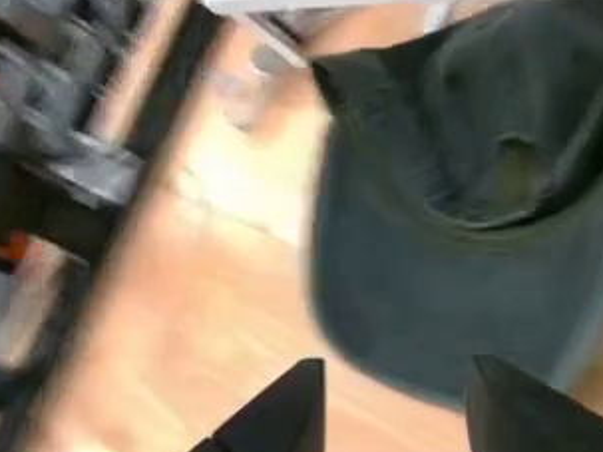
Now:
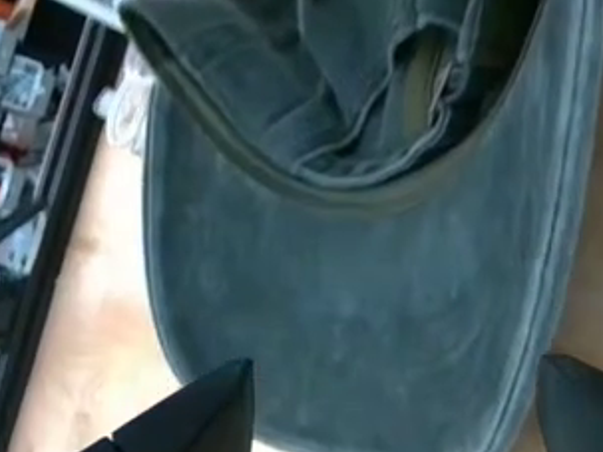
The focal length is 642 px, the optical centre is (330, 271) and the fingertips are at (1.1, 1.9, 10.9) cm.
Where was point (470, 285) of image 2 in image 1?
[534, 311]
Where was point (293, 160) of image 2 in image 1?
[422, 198]
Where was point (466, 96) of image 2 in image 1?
[554, 196]
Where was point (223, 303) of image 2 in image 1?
[356, 287]
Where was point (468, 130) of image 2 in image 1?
[551, 220]
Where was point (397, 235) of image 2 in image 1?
[485, 266]
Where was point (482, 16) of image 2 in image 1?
[576, 156]
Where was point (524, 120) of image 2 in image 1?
[593, 230]
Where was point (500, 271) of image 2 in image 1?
[560, 314]
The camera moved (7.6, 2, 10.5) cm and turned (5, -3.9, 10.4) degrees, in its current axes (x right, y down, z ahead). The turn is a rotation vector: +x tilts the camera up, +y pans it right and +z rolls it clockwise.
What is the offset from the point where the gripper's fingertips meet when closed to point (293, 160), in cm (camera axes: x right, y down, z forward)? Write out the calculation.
Same point in image 1: (422, 198)
Lens distortion: small
With the camera's turn undone = (422, 198) rotated by (-5, 3.9, -10.4) degrees = (456, 234)
Disparity in x = 456 − 293 = 163 px
Pixels from centre = 456 − 330 = 126 px
Depth = (focal length × move right − pixels from centre × move ahead) ÷ disparity = (642 × 7.6 − 126 × 10.5) ÷ 163 = (4879.2 − 1323) ÷ 163 = 3556.2 ÷ 163 = 21.8 cm
Right of the camera = (x − centre x) × depth ÷ focal length = (293 − 330) × 21.8 ÷ 642 = -1.3 cm
Down from the camera = (y − centre y) × depth ÷ focal length = (160 − 271) × 21.8 ÷ 642 = -3.8 cm
Offset = (right, down, depth) − fingertips = (-1.3, -3.8, 21.8) − (1.1, 1.9, 10.9) = (-2.4, -5.7, 10.9) cm
Between the fingers? no
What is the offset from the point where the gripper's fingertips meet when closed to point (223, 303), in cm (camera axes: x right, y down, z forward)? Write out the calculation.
Same point in image 1: (356, 287)
Lens distortion: small
With the camera's turn undone = (356, 287) rotated by (-5, 3.9, -10.4) degrees = (408, 334)
Disparity in x = 408 − 223 = 185 px
Pixels from centre = 408 − 330 = 78 px
Depth = (focal length × move right − pixels from centre × move ahead) ÷ disparity = (642 × 7.6 − 78 × 10.5) ÷ 185 = (4879.2 − 819) ÷ 185 = 4060.2 ÷ 185 = 21.9 cm
Right of the camera = (x − centre x) × depth ÷ focal length = (223 − 330) × 21.9 ÷ 642 = -3.6 cm
Down from the camera = (y − centre y) × depth ÷ focal length = (303 − 271) × 21.9 ÷ 642 = 1.1 cm
Offset = (right, down, depth) − fingertips = (-3.6, 1.1, 21.9) − (1.1, 1.9, 10.9) = (-4.7, -0.8, 11.0) cm
Between the fingers? no
